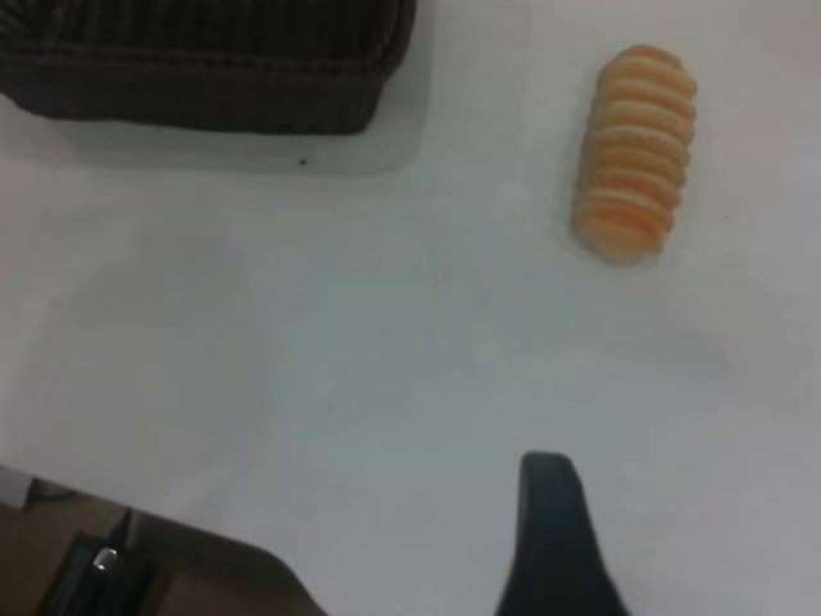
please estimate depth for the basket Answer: Roughly 42.9cm.
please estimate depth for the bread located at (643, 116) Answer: Roughly 47.9cm.
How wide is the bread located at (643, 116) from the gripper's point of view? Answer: The bread located at (643, 116): about 6.2cm.
